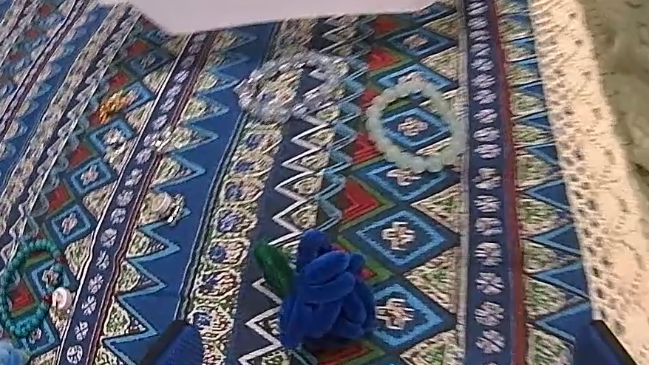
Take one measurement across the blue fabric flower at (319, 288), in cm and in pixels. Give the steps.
Actual size ≈ 3.1 cm
Opposite edges: (290, 288), (369, 288)
Apparent size = 369 − 290 = 79 px
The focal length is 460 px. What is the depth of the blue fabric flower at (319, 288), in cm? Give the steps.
Distance = focal length × actual size ÷ apparent size = 460 × 3.1 ÷ 79 = 18.1 cm
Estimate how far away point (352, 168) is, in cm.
23.9
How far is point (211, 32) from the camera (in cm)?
32.1
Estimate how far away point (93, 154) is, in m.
0.271
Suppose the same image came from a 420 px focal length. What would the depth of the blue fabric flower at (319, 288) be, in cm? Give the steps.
Distance = focal length × actual size ÷ apparent size = 420 × 3.1 ÷ 79 = 16.5 cm
